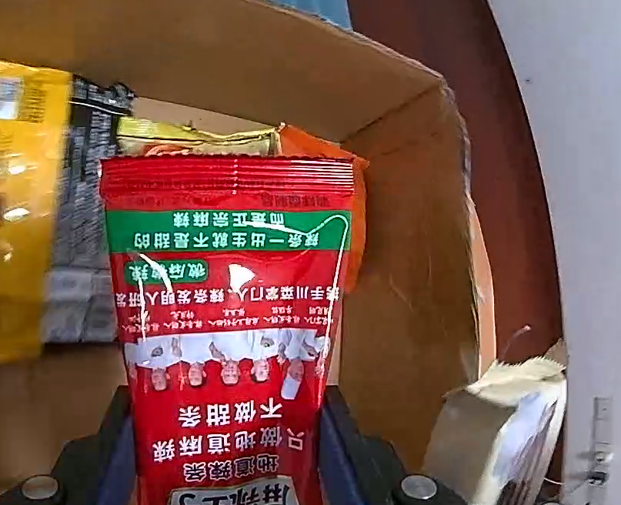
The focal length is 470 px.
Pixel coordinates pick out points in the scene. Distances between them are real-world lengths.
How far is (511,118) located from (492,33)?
41.0 cm

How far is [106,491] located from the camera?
7.5 centimetres

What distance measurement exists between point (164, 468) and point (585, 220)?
193.6 centimetres

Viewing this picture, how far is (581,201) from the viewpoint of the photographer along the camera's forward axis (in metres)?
1.673

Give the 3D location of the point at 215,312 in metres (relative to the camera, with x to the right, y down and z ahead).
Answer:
(-0.020, 0.013, 0.100)

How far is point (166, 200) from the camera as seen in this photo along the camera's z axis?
9.3 centimetres

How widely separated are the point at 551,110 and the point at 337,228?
2.048 m

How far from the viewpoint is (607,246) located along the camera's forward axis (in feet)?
5.156

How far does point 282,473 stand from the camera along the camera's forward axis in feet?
0.362

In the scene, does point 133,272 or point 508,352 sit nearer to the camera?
point 133,272

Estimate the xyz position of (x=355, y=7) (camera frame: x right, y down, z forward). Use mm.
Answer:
(185, -833, 1473)

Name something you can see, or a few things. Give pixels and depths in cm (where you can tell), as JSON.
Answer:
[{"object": "black packet", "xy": [84, 244]}, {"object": "red snack packet", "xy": [230, 367], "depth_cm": 10.5}, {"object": "cream packet", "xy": [507, 429]}]

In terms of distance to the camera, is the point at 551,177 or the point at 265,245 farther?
the point at 551,177

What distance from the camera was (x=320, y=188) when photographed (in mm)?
103

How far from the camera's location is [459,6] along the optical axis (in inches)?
69.82

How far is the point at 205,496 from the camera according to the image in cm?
10.7

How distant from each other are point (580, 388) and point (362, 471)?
199.9 centimetres
